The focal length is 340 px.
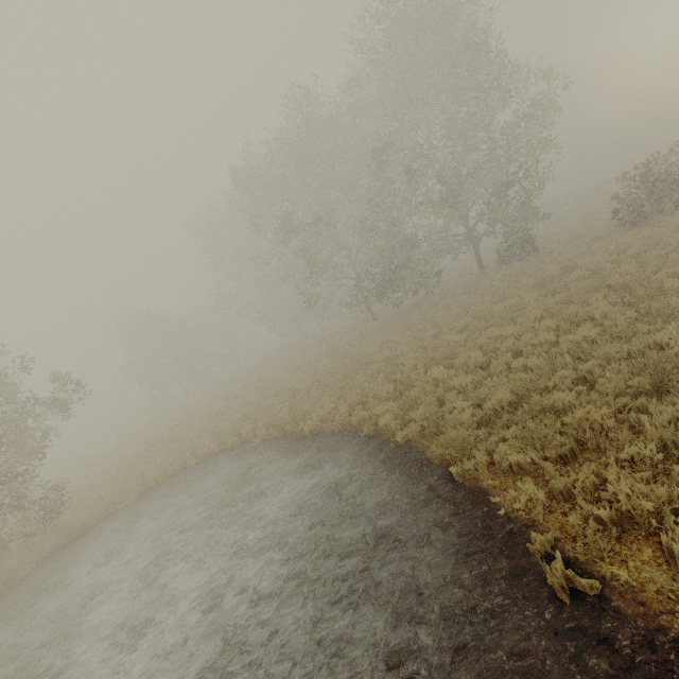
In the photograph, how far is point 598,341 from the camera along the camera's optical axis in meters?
7.64

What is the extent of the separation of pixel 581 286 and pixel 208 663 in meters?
13.9

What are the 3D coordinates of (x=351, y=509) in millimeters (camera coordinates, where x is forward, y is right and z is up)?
(7199, 259, -3611)

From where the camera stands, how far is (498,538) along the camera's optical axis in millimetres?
4930

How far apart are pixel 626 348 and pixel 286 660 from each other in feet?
27.6

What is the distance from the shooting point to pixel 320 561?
624 centimetres

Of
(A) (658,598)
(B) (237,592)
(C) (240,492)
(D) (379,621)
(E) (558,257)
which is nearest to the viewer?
(A) (658,598)

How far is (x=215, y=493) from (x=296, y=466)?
3249 mm

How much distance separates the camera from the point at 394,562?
5.43 meters

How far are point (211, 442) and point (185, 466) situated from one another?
155 centimetres

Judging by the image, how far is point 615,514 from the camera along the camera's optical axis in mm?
4215

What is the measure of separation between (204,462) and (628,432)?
15076mm

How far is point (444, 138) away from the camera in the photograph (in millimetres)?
20578

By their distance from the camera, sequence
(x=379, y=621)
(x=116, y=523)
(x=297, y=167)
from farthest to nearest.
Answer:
1. (x=297, y=167)
2. (x=116, y=523)
3. (x=379, y=621)

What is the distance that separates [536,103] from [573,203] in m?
27.0

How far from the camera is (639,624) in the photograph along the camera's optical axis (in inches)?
132

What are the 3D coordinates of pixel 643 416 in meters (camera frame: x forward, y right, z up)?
(5.39, 4.83, -1.22)

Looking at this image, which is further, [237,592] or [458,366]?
[458,366]

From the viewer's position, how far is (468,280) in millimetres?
23438

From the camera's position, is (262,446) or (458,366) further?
(262,446)

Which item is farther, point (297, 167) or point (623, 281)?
point (297, 167)

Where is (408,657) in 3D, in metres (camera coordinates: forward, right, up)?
(4.08, 0.83, -3.82)
